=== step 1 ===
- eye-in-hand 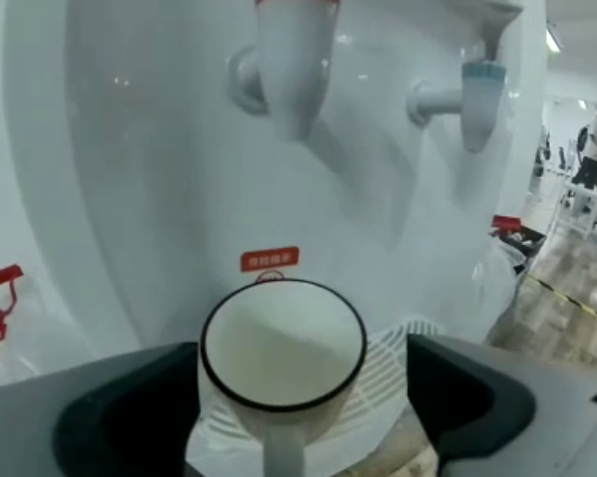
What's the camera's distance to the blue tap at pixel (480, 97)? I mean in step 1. 90 millimeters
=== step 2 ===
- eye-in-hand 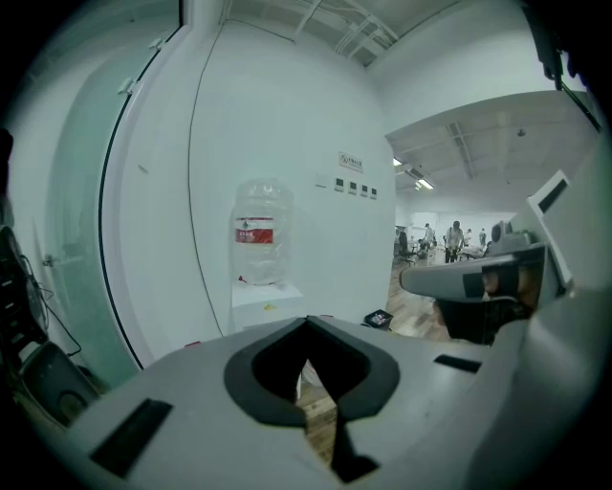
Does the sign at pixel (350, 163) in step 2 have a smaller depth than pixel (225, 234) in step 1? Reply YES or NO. NO
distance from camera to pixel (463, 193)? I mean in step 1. 171 millimeters
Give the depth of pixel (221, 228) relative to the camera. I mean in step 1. 110 millimeters
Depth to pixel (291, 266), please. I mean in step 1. 137 millimeters
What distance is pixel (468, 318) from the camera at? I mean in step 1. 402 millimeters
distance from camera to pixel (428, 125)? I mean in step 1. 133 millimeters
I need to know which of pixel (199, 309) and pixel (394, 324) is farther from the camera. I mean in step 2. pixel (394, 324)
